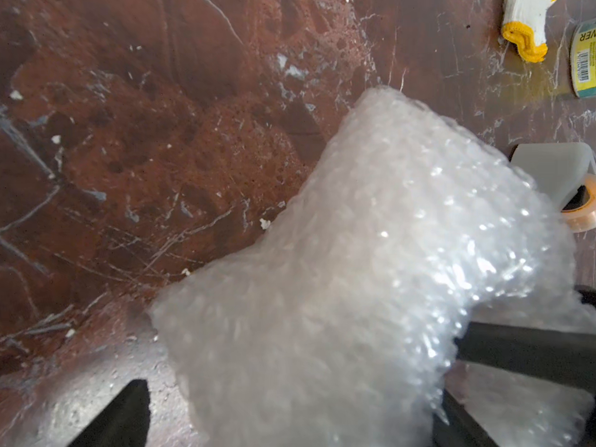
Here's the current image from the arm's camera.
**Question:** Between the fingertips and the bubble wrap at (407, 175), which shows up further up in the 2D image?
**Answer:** the bubble wrap at (407, 175)

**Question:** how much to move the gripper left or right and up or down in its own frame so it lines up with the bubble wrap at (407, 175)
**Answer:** 4.1 cm to the right and 5.6 cm up

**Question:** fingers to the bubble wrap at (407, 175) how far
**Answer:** 7.4 cm

